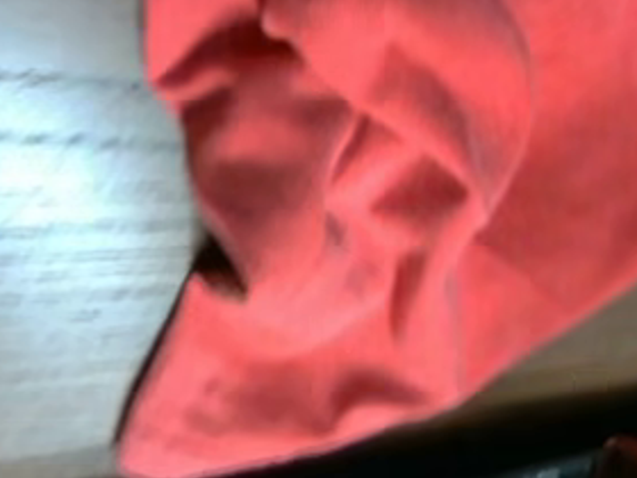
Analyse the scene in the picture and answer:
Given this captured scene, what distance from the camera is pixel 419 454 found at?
25.7 centimetres

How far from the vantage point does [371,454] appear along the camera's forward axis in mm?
249

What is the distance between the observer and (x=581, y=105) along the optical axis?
19.7 centimetres

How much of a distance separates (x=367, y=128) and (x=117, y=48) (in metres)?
0.054

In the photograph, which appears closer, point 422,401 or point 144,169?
point 144,169

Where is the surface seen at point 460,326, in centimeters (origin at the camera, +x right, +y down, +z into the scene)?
(3.7, 2.3, 19.9)

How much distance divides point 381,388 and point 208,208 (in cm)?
8.0

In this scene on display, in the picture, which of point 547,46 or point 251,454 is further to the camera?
point 251,454

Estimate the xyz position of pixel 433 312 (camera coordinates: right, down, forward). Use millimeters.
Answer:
(28, 18, 189)

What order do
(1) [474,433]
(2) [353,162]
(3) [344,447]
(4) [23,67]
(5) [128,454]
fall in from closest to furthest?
(4) [23,67] → (2) [353,162] → (5) [128,454] → (3) [344,447] → (1) [474,433]

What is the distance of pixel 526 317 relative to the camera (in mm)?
204

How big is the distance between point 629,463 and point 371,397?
119mm

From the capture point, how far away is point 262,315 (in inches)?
6.97

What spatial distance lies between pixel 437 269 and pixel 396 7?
0.063 metres

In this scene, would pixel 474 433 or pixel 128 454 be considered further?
pixel 474 433

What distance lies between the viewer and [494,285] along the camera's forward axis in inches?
7.83

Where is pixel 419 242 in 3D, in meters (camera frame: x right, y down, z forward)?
(0.023, 0.001, 0.174)

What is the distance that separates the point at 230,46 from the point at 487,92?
0.057 meters

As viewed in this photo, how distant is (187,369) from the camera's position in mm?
193

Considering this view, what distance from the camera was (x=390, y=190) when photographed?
16.7 cm

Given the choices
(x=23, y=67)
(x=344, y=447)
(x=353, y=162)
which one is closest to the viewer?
(x=23, y=67)

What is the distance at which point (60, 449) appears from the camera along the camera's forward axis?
197 millimetres
